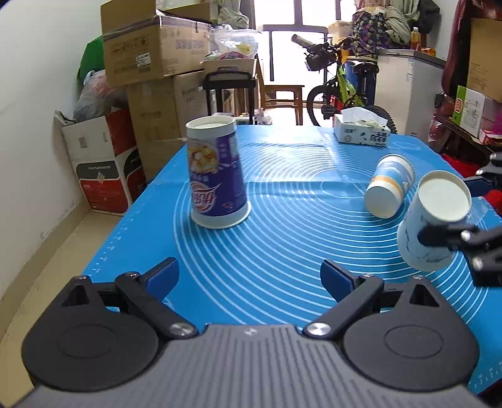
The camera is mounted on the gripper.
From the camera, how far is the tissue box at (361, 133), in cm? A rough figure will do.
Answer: Roughly 50 cm.
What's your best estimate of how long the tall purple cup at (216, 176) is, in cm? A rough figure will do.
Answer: Roughly 14 cm.
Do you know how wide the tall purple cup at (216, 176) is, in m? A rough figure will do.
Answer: Roughly 0.06 m.
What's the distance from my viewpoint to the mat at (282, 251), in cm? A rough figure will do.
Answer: Roughly 25 cm.
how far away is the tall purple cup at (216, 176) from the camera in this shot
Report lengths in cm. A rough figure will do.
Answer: Roughly 26 cm.
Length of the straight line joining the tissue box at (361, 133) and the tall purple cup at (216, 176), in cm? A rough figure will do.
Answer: Roughly 41 cm.
